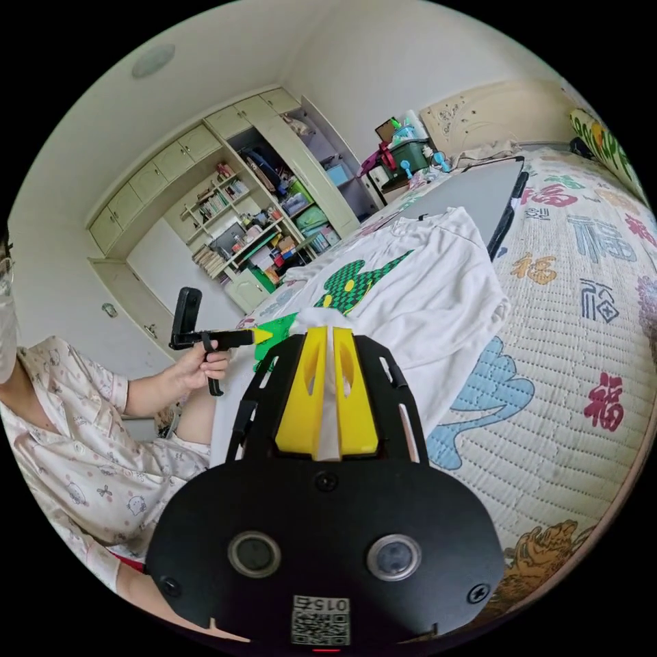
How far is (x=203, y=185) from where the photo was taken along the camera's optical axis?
254.4 cm

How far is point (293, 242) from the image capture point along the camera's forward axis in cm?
299.9

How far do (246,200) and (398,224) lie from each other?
11.665 ft

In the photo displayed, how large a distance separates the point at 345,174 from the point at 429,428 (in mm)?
4082

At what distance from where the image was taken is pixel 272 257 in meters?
3.243

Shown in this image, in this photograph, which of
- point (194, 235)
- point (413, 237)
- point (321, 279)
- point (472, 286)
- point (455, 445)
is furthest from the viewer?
point (194, 235)

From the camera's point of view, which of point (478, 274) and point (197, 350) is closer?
point (478, 274)

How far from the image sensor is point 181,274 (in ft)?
9.696

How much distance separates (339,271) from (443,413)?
598 mm

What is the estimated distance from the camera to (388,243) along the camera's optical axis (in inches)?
23.50

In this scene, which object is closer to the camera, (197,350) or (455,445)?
(455,445)

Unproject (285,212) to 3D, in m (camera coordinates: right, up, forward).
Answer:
(-0.638, 1.952, 2.713)

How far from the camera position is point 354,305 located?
43.1 cm

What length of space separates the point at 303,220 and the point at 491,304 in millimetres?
3370

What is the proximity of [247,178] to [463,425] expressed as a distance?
3870 mm

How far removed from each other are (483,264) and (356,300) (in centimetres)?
28.9

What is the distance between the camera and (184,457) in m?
0.482

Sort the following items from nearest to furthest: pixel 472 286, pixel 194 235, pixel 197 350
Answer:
pixel 472 286 < pixel 197 350 < pixel 194 235

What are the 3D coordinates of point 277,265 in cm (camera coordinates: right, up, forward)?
(-85.2, 124.4, 329.9)

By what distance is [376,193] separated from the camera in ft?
7.661

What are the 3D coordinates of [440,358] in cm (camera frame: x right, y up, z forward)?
(15.7, -3.4, 23.3)

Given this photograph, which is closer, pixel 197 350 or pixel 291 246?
pixel 197 350

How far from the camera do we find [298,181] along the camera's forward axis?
103.93 inches
